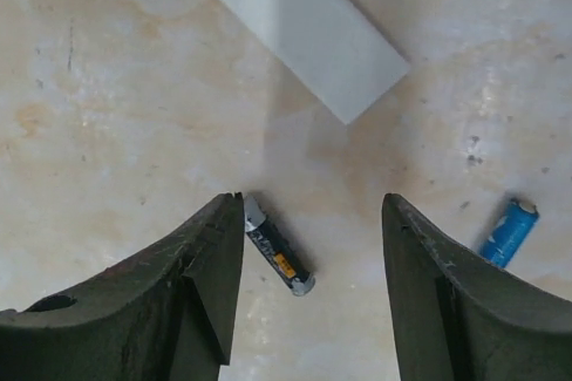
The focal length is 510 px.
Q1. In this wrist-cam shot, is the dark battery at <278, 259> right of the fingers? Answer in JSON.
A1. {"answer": false}

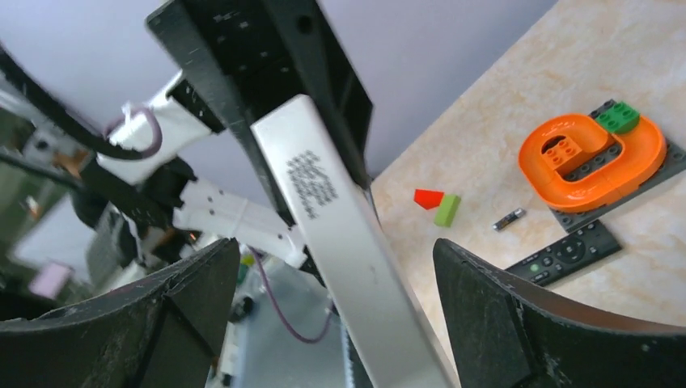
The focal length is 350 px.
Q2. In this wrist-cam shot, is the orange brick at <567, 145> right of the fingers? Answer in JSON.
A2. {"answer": true}

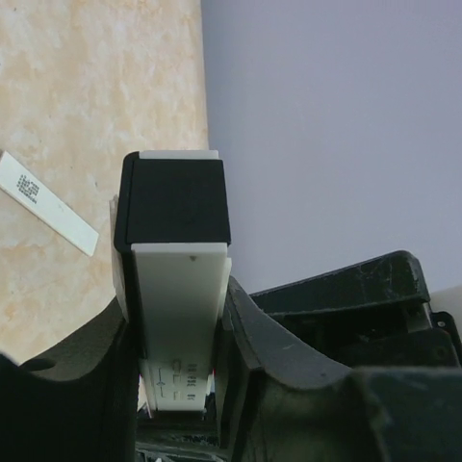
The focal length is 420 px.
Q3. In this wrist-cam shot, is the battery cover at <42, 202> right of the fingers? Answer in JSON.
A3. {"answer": false}

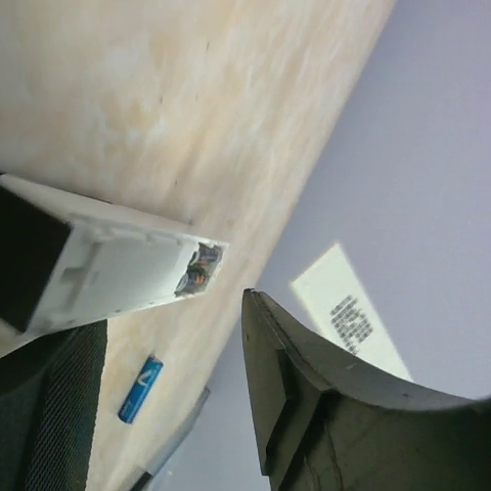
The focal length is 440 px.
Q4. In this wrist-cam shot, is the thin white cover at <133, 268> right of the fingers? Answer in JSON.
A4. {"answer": false}

